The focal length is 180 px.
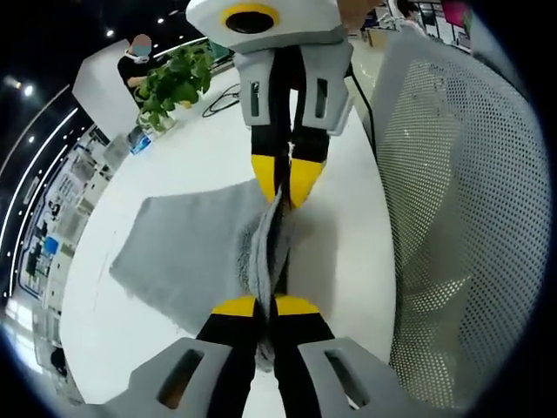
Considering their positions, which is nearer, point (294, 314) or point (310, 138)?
point (294, 314)

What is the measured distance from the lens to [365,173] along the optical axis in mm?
204

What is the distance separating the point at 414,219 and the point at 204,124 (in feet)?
1.895

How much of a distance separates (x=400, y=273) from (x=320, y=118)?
5.84 inches

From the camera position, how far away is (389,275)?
13.5 centimetres

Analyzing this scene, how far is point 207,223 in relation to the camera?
0.230 meters

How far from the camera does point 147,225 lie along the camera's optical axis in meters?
0.276

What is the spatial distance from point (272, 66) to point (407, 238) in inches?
7.37

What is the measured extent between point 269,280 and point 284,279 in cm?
6.3

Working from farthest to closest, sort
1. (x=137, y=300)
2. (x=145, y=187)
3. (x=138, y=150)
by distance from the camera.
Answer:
(x=138, y=150) → (x=145, y=187) → (x=137, y=300)

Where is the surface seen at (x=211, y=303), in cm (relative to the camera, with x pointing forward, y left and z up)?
(16.5, 6.3, -9.4)

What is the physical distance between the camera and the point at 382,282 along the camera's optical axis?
0.134m

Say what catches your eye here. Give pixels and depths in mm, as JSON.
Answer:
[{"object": "towel", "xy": [187, 257], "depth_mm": 210}]

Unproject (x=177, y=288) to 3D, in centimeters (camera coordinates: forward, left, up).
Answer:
(18.6, 11.3, -9.2)

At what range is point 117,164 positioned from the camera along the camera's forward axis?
6.170ft

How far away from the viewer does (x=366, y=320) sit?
12.2 cm

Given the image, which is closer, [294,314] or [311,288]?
[294,314]

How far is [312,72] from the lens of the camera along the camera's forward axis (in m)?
0.090
